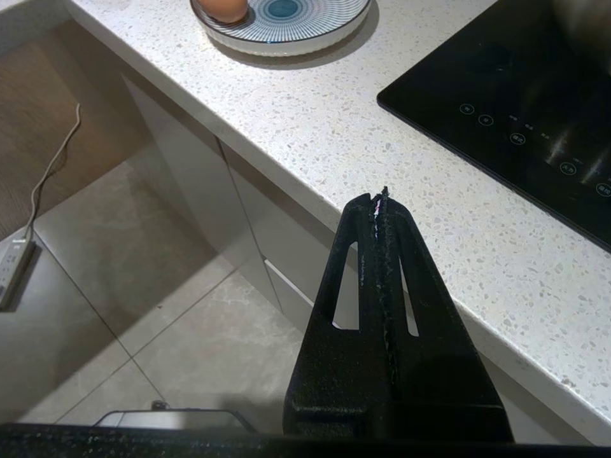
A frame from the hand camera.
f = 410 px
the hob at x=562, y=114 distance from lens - 32.5 cm
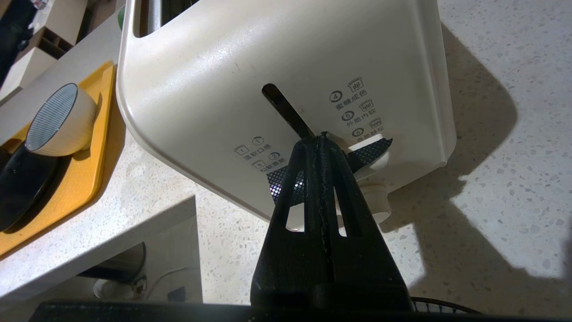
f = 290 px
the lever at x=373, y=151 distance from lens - 13.4 cm
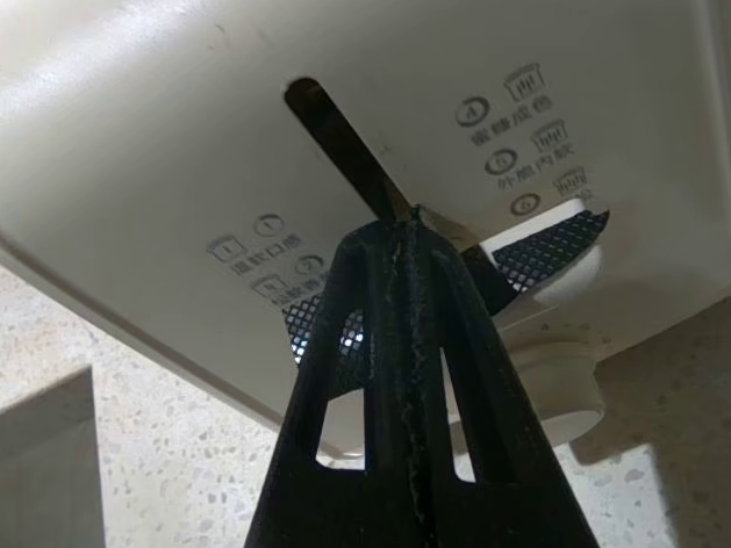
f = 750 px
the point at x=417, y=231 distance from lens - 11.4 cm
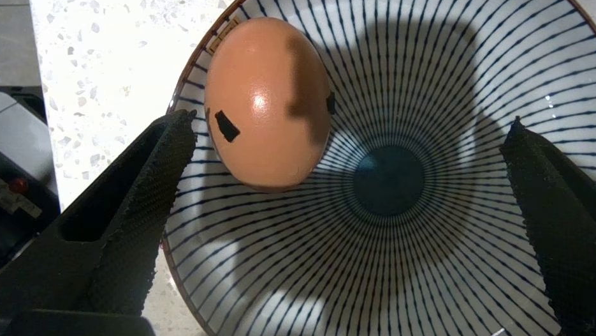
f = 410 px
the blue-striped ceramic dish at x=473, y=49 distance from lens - 15.2 cm
